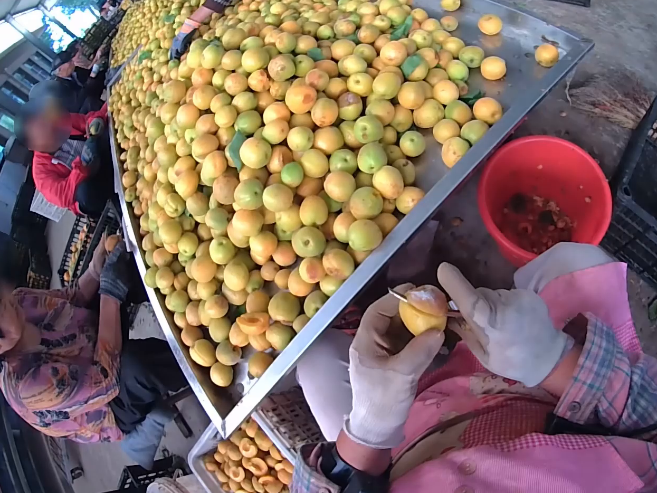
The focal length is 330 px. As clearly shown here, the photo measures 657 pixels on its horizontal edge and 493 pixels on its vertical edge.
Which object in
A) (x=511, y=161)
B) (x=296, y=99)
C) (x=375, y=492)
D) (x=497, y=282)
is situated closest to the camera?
(x=375, y=492)

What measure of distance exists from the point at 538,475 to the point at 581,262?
0.940 ft

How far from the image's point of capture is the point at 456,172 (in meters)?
0.44

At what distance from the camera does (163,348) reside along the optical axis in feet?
2.38

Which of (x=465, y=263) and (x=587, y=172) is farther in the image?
(x=465, y=263)

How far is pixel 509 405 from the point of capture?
0.30 metres

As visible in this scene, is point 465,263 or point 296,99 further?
point 465,263

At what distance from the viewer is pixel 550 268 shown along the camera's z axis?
15.18 inches

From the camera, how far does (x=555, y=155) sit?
58.1 centimetres

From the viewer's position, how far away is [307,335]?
466mm

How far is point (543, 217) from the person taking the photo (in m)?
0.74

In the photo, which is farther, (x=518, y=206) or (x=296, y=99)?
(x=518, y=206)

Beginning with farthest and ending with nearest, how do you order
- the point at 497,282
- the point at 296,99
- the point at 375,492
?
the point at 497,282
the point at 296,99
the point at 375,492

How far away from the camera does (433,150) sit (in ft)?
1.71

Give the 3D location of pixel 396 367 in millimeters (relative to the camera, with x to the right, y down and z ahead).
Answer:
(55, 102, 256)

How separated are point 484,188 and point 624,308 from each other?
0.38 m

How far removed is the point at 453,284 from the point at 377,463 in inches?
7.44

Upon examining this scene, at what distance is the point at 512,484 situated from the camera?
167 millimetres

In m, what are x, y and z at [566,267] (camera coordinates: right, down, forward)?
(0.311, 0.024, 0.343)

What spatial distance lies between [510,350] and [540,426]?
0.11 meters

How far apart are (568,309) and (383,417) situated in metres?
0.28

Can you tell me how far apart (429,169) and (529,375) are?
37.6 cm

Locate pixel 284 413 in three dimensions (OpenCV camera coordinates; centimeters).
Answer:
(-13.4, 42.6, 76.4)
